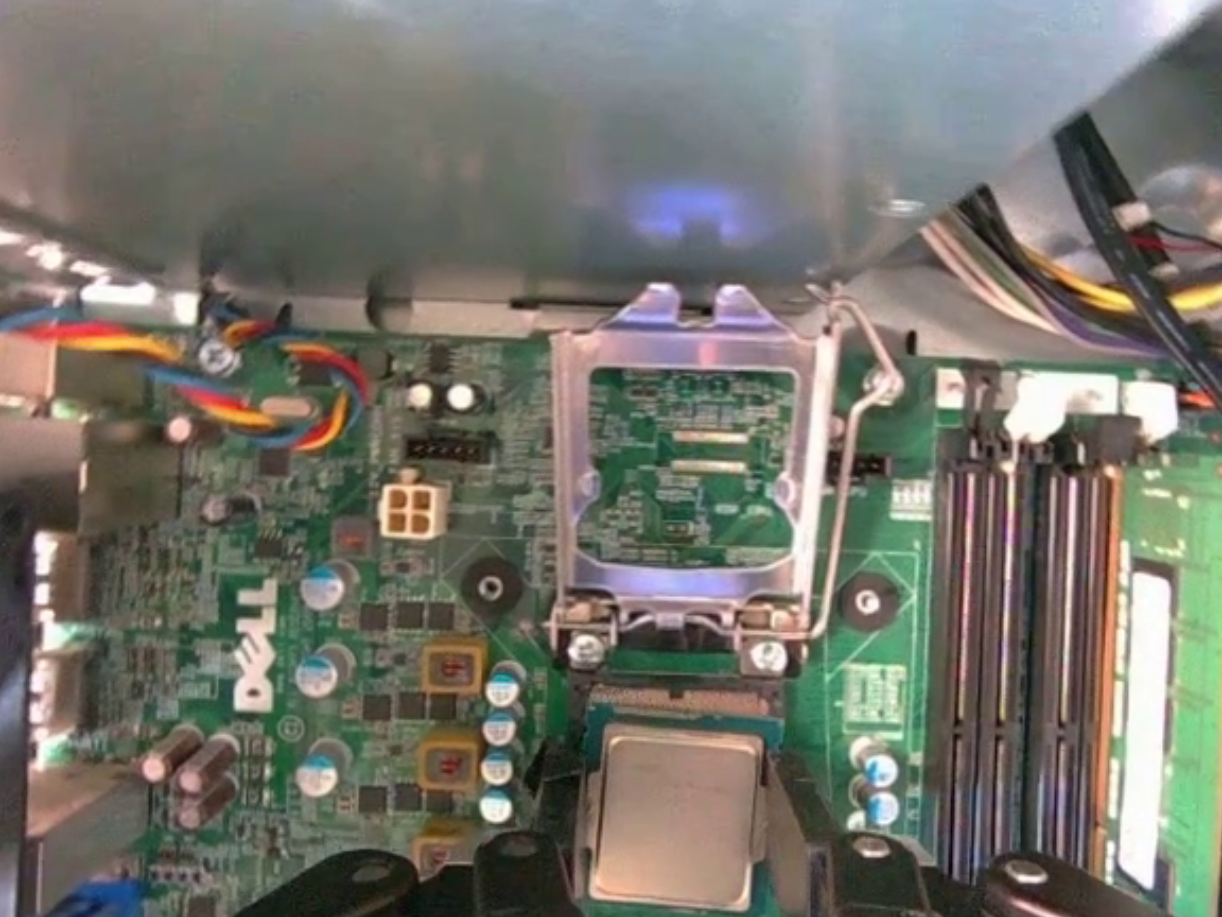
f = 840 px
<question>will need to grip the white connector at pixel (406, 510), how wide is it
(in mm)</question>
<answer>approx. 12 millimetres</answer>
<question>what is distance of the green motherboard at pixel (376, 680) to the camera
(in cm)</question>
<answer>approx. 16.7 centimetres</answer>
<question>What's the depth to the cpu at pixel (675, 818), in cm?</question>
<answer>approx. 15.4 centimetres</answer>
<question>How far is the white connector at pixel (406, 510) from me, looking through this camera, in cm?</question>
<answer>approx. 15.6 centimetres</answer>
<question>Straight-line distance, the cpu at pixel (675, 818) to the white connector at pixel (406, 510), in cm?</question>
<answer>approx. 7.6 centimetres</answer>
